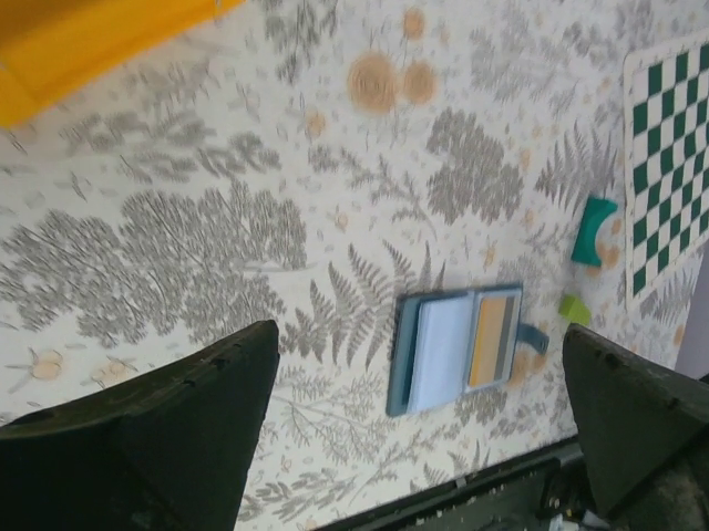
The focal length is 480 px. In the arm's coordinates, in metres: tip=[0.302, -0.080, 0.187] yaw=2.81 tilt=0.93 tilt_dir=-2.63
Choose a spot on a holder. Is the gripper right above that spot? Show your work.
Holder: at (455, 349)
Where the gripper would land: (219, 250)
Gap right in the picture ~ 0.185 m
Gap up in the picture ~ -0.109 m
Picture right, in the arm's axes = (cos(yaw), sin(yaw)) = (cos(2.81), sin(2.81)) = (-0.946, 0.326)
Picture up, in the arm's axes = (-sin(yaw), cos(yaw)) = (-0.326, -0.946)
Move = gap right * picture right + gap up * picture up = 0.185 * (-0.946, 0.326) + (-0.109) * (-0.326, -0.946) = (-0.139, 0.163) m
New position = tip + move = (0.302, -0.080) + (-0.139, 0.163) = (0.163, 0.083) m
Distance to move = sqrt((-0.139)**2 + 0.163**2) = 0.214 m
Lined up (within 0.02 m)? 0.214 >= 0.02, so no
